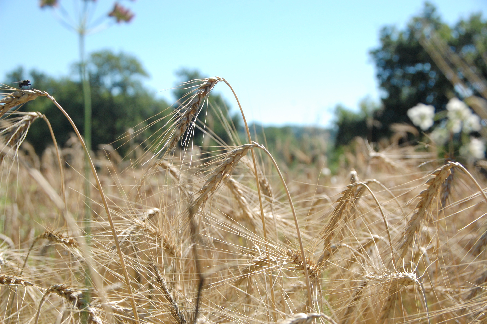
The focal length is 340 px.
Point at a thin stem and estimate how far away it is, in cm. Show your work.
Position in the image: (259, 193)
Edge pixels: (226, 80), (276, 319)
Size in the image = sqrt((276 - 226)^2 + (319 - 80)^2) = 244 px
True size ≈ 20.9 cm
Depth = focal length * true size / size in the image = 340 * 20.9 / 244 = 29.1 cm
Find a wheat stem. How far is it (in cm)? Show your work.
Position in the image: (296, 223)
Edge pixels: (262, 146), (310, 308)
Size in the image = sqrt((310 - 262)^2 + (308 - 146)^2) = 169 px
True size ≈ 12.1 cm
Depth = focal length * true size / size in the image = 340 * 12.1 / 169 = 24.3 cm
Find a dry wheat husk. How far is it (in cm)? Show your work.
Position in the image: (423, 207)
Edge pixels: (397, 261), (447, 163)
Size in the image = sqrt((447 - 397)^2 + (261 - 163)^2) = 110 px
True size ≈ 9.1 cm
Depth = focal length * true size / size in the image = 340 * 9.1 / 110 = 28.1 cm
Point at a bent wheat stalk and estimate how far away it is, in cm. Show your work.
Position in the image: (37, 93)
Edge pixels: (27, 91), (138, 323)
Size in the image = sqrt((138 - 27)^2 + (323 - 91)^2) = 257 px
True size ≈ 19.4 cm
Depth = focal length * true size / size in the image = 340 * 19.4 / 257 = 25.7 cm
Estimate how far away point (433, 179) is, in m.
0.277
